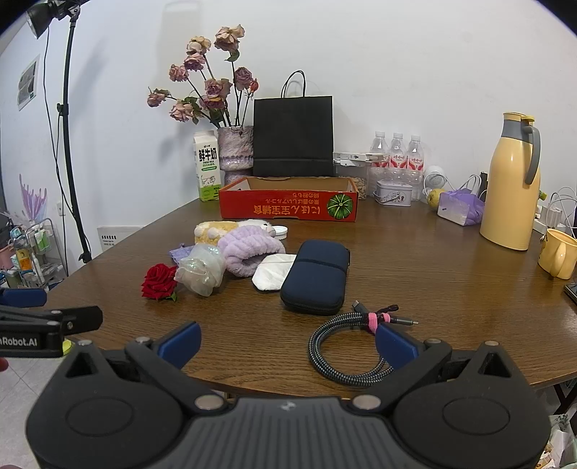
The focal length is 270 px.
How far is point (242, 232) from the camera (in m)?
0.38
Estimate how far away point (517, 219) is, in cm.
42.9
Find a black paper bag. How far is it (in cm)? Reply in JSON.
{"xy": [293, 129], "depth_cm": 75.3}
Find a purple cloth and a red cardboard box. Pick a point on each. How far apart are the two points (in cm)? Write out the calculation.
Purple cloth: pixel (245, 246), depth: about 35.8 cm
Red cardboard box: pixel (329, 199), depth: about 58.7 cm
Gap in the image plane: about 19.0 cm
Depth gap = 58.7 - 35.8 = 22.9 cm
Distance = sqrt(gap in the image plane^2 + depth gap^2) = sqrt(19.0^2 + 22.9^2) = 29.8 cm
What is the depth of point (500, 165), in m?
0.43
